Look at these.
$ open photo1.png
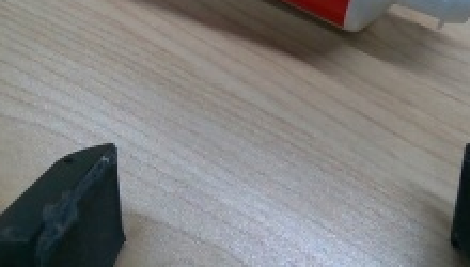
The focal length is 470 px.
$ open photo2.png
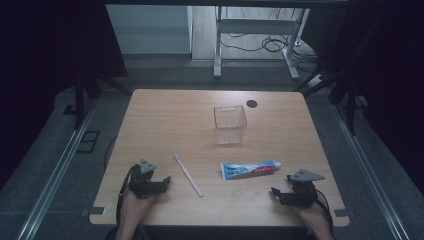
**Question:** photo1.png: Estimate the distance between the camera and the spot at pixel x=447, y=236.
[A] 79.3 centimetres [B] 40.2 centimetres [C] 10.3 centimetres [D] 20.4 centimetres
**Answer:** C

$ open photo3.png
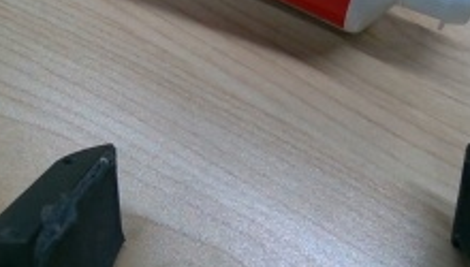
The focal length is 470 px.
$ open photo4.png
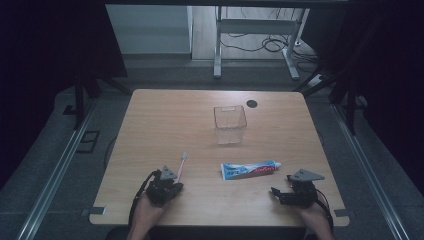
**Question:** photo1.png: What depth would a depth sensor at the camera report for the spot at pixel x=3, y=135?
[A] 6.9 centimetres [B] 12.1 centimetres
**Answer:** B

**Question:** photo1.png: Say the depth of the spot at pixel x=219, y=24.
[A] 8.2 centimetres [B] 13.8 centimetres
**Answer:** B

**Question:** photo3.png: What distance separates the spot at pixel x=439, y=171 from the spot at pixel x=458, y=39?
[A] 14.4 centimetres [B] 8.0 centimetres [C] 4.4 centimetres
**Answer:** C

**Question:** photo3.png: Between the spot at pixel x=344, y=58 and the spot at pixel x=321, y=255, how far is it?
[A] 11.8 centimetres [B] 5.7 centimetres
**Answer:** B

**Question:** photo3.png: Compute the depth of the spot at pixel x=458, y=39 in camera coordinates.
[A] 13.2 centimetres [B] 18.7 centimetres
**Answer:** A

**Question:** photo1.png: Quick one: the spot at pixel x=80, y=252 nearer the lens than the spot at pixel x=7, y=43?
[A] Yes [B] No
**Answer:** A

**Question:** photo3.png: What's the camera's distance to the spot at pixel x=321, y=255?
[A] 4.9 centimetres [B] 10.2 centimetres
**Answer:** B

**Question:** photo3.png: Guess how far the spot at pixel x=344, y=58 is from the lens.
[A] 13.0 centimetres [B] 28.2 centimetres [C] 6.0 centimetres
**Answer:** A

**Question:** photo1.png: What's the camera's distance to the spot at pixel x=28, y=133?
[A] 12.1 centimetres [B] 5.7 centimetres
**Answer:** A

